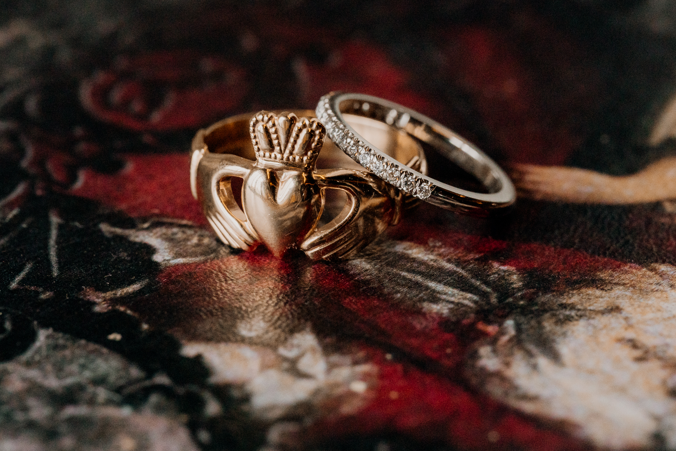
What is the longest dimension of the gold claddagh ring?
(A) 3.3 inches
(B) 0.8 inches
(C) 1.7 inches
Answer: (B)
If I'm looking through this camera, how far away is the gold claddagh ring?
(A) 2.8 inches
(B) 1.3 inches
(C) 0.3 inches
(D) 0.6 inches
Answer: (A)
